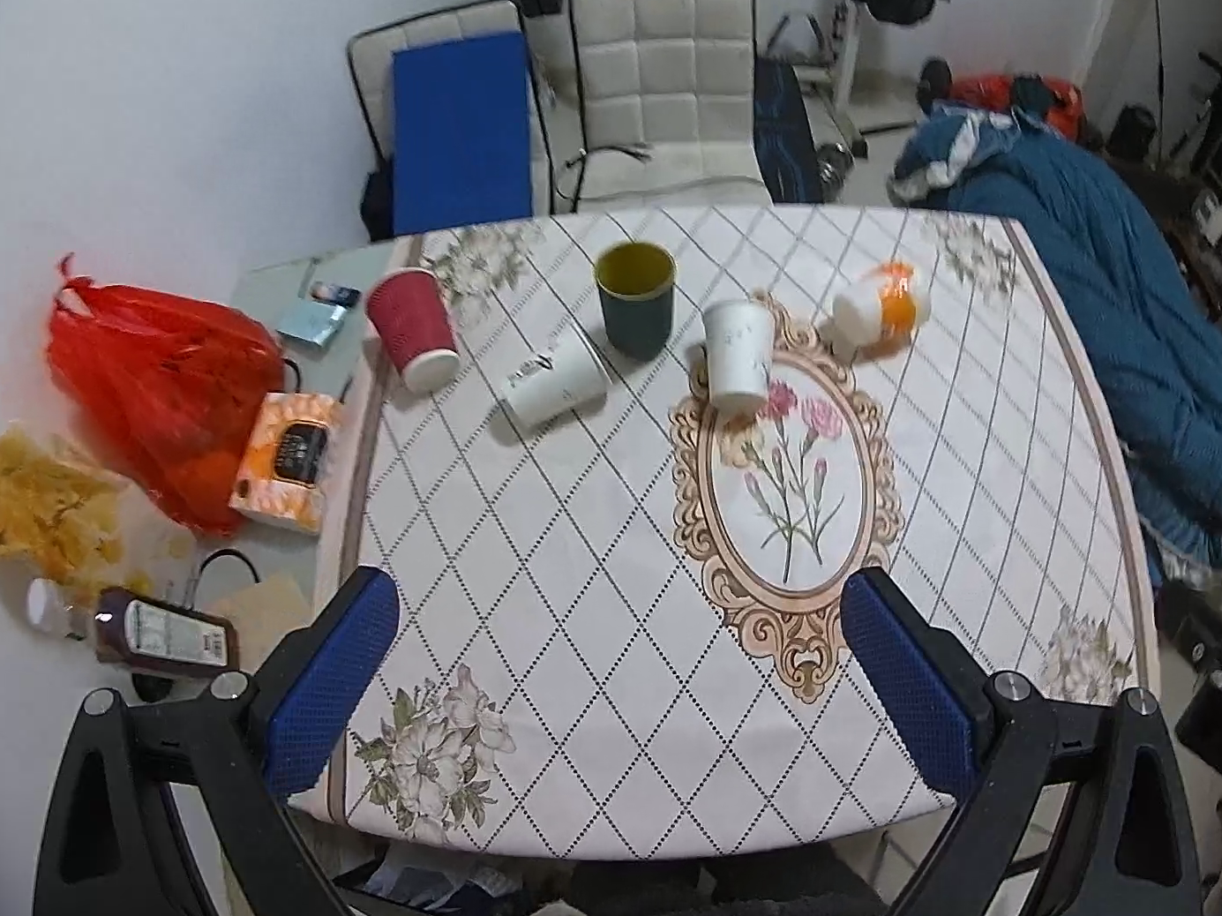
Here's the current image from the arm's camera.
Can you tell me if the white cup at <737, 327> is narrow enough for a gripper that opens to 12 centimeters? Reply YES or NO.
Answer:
YES
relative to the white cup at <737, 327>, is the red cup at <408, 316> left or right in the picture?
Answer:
left
